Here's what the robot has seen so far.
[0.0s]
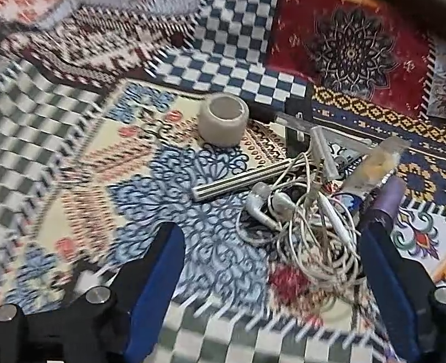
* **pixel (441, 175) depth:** 267 millimetres
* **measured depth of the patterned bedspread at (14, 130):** 253 millimetres
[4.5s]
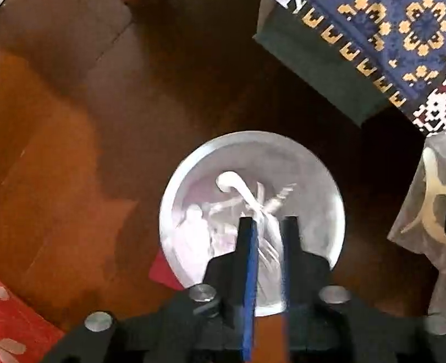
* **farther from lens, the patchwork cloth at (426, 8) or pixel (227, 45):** Pixel (227, 45)
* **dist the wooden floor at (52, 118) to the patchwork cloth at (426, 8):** 526 millimetres
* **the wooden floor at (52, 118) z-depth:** 496 millimetres
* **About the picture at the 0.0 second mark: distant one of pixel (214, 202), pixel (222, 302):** Pixel (214, 202)
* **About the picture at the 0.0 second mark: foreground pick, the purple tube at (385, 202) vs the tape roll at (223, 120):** The purple tube
